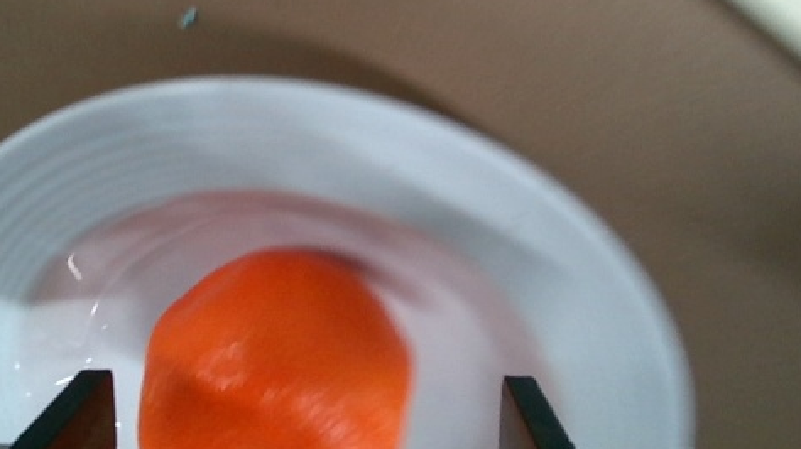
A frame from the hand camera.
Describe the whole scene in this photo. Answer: A rounded, bright orange object sits in a white dish on a brown surface. The tips of two dark gripper fingers show at the bottom, one on each side of the object. The picture is somewhat blurry, and a tiny bluish speck lies on the surface beyond the dish.
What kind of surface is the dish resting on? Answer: A plain brown surface
The orange at <279, 394> is how far from the camera? Tell me briefly. Answer: Depth: 0.145 m.
what correction lines the end effector up with the orange at <279, 394>? horizontal and vertical
Reply in plain English. Answer: Needs 0.005 m left and 0.013 m up to point at the orange at <279, 394>.
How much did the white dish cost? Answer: I can't tell the dish's price from the photo.
